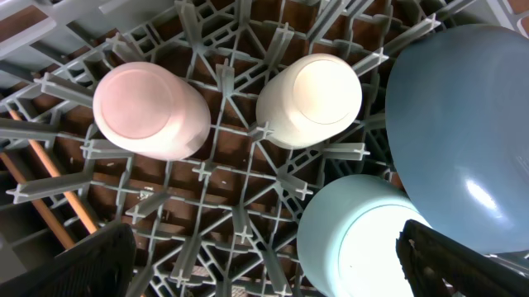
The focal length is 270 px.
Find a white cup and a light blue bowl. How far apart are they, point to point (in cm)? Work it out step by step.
White cup: at (309, 101), depth ≈ 17.6 cm
Light blue bowl: at (458, 93), depth ≈ 18.5 cm
Gap in the image plane ≈ 10.6 cm
Depth gap = 18.5 - 17.6 = 0.9 cm
Total distance = √(gap in the image plane² + depth gap²) = √(10.6² + 0.9²) = 10.6 cm
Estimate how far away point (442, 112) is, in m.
0.186
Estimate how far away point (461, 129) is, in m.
0.179
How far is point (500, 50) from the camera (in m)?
0.193
